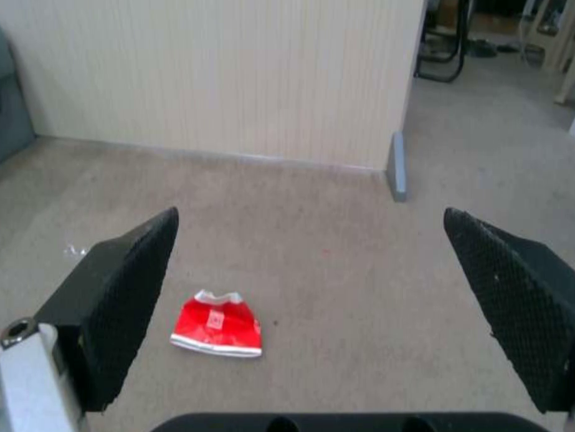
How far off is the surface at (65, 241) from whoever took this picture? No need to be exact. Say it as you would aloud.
seventy-two centimetres
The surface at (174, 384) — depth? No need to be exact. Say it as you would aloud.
fifty centimetres
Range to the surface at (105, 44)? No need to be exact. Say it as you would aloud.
ninety-three centimetres
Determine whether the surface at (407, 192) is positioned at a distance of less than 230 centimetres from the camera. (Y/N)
Y
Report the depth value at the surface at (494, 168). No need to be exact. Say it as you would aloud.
one hundred ten centimetres
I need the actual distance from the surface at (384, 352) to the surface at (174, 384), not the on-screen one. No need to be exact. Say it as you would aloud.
thirty-six centimetres
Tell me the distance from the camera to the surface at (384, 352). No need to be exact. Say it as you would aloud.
fifty-six centimetres
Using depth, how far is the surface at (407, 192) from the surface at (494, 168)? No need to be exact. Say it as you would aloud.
forty-one centimetres
